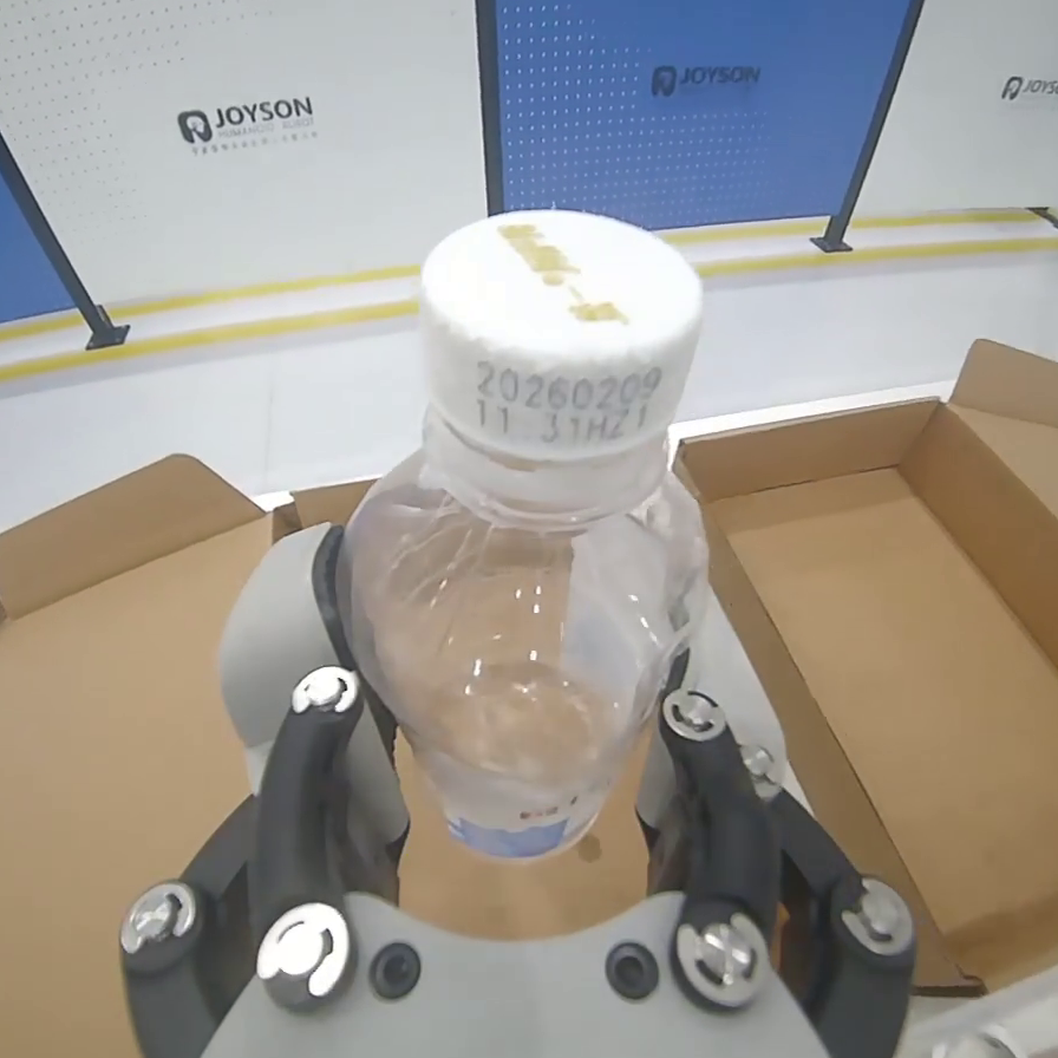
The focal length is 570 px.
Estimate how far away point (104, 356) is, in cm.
196.5
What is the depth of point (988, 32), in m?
1.762
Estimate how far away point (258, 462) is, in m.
1.627
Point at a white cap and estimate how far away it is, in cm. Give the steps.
Pixel: (557, 324)
Endpoints: (423, 335), (697, 335)
Size in the image = 697 - 423 = 274 px
True size: about 3.4 cm
Depth = focal length * true size / size in the image = 570 * 3.4 / 274 = 7.1 cm
